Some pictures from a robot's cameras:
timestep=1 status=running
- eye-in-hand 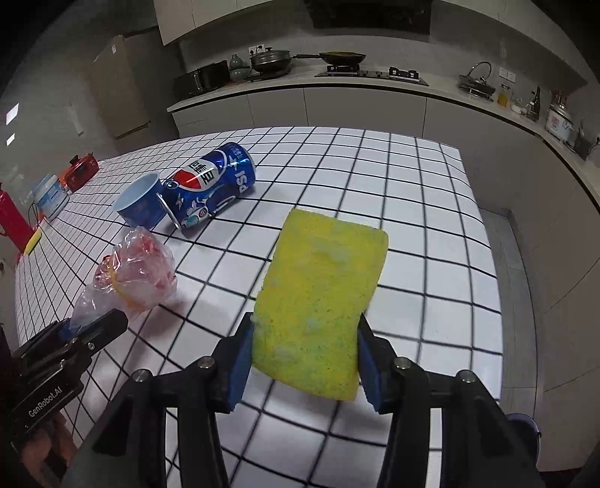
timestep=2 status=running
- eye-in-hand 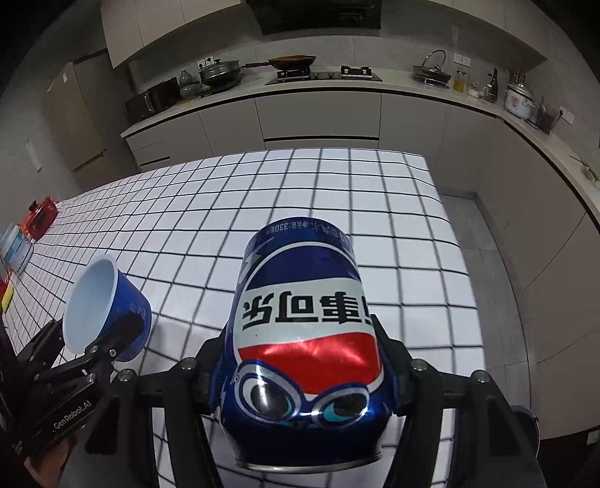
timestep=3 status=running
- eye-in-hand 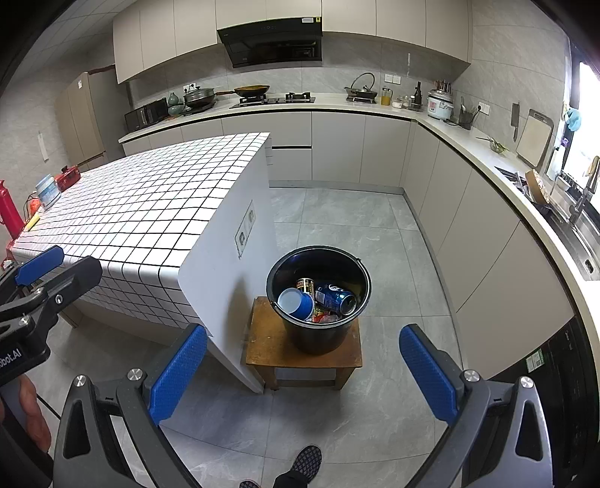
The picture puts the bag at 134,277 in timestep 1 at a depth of 12.9 cm.
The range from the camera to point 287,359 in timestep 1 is 10.0 cm.
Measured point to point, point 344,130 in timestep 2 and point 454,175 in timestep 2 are 88.6 cm apart.
